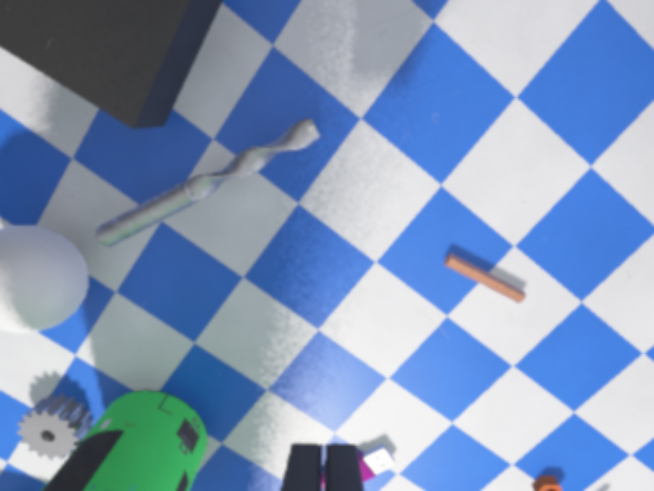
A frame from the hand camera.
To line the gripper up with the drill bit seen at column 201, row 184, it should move 51 millimeters to the left and 50 millimeters up.
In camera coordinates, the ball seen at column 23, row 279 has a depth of 164 millimeters.
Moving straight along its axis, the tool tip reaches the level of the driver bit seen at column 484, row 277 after 85 millimeters.
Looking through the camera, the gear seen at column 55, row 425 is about 217 millimeters away.
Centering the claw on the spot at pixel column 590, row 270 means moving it 113 millimeters to the right and 13 millimeters up.
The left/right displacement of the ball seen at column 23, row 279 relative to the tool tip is 110 millimeters to the left.
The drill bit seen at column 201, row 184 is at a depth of 181 millimeters.
